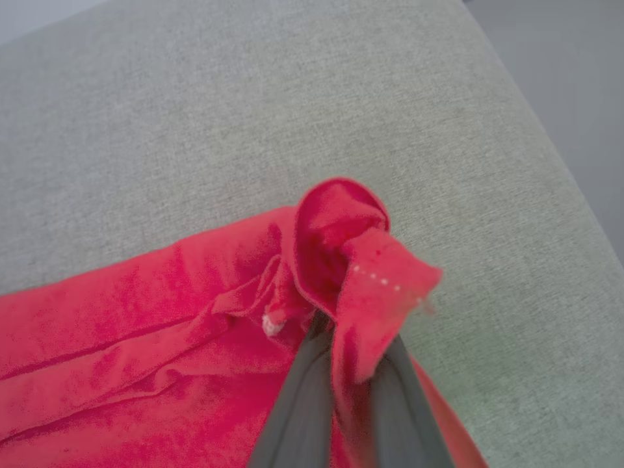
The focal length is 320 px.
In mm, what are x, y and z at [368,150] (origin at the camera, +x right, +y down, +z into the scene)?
(35, -52, 198)

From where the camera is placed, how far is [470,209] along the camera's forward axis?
0.596 feet

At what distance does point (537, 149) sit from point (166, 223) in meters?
0.228

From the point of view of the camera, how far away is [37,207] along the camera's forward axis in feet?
0.694

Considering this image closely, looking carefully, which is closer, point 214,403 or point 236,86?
point 214,403

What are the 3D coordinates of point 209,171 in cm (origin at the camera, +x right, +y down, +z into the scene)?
(-6.2, -3.8, 20.4)

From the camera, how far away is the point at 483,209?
0.181 m

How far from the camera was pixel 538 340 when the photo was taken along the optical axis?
0.158m

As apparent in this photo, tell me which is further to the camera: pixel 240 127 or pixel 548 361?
pixel 240 127

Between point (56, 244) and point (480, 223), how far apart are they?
24.9 centimetres

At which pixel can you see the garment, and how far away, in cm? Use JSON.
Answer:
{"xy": [129, 350], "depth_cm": 16.7}

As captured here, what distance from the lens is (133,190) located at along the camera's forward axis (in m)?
0.207

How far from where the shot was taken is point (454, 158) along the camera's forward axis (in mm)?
190

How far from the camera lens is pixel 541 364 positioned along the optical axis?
155 millimetres

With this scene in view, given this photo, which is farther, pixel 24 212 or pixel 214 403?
pixel 24 212

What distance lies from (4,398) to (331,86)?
0.821ft

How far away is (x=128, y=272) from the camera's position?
17.6 centimetres

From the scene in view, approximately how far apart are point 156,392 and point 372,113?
0.645ft
